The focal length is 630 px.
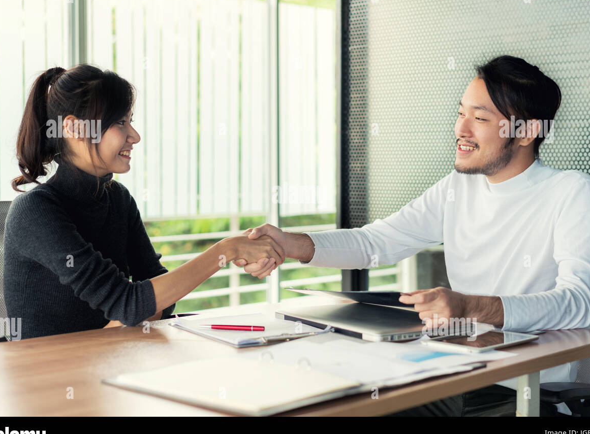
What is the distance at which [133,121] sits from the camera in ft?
5.99

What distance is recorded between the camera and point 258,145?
13.4ft

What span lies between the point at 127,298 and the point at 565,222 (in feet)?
3.61

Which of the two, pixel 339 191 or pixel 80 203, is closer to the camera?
pixel 80 203

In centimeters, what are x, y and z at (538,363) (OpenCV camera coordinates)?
(43, 26, 110)

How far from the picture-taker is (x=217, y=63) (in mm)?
4007

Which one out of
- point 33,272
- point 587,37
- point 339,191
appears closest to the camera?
point 33,272

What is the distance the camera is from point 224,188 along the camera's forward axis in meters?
3.94

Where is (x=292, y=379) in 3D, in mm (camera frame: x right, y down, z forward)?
(-3, 234, 904)

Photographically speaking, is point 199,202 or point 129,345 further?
point 199,202

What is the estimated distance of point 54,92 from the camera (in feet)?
5.49

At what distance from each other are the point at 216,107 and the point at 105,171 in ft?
7.69

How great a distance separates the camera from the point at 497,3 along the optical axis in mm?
2305

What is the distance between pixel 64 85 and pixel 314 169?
2033 mm

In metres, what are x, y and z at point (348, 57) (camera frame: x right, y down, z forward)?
(0.24, -0.72, 2.82)

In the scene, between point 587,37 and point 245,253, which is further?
point 587,37

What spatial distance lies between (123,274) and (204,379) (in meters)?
0.60

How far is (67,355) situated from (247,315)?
447 millimetres

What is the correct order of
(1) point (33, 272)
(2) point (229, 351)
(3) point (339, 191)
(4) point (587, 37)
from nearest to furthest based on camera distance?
1. (2) point (229, 351)
2. (1) point (33, 272)
3. (4) point (587, 37)
4. (3) point (339, 191)

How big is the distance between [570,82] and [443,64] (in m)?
0.52

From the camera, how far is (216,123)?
3.95 m

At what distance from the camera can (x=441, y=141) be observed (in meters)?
2.48

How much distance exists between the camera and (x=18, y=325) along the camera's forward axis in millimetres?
1539
